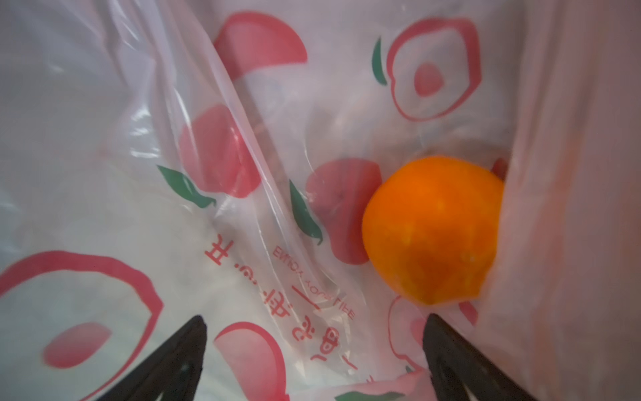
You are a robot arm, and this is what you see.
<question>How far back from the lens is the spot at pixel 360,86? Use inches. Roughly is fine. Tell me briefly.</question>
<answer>5 inches, roughly.</answer>
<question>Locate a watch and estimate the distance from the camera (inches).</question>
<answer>There isn't a watch in this view.</answer>
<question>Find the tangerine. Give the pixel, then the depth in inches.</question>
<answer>433,229, 4 inches</answer>
